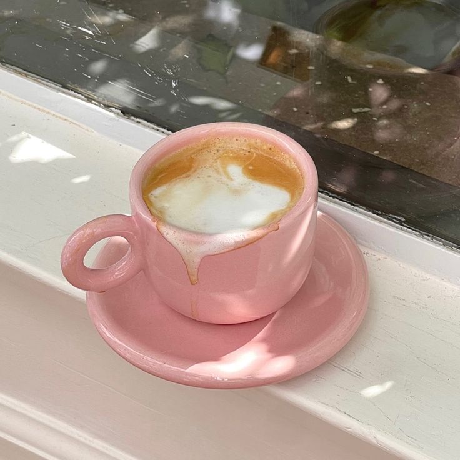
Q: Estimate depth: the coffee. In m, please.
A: 0.516
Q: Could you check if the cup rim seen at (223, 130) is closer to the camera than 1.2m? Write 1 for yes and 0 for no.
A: 1
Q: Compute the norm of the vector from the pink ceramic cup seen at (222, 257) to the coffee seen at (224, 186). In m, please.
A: 0.049
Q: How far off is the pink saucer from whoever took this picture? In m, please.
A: 0.511
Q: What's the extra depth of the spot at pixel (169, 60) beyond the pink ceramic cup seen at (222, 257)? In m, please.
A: 0.162
